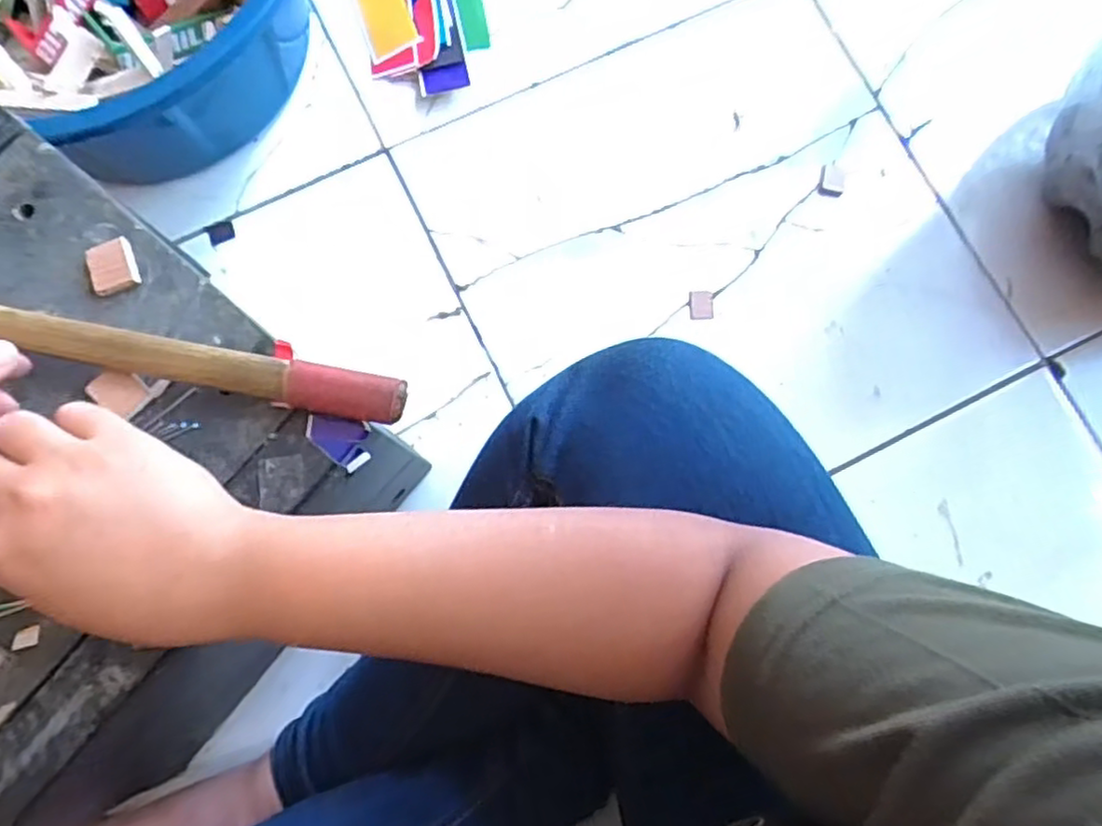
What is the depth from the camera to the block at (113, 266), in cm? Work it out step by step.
Edges: (102, 242), (119, 292)
Actual size across the view ~ 2.6 cm
Apparent size = sqrt((119 - 102)**2 + (292 - 242)**2) = 53 px
Focal length ~ 680 px
Distance from the camera = focal length * actual size / apparent size = 680 * 2.6 / 53 = 33.4 cm
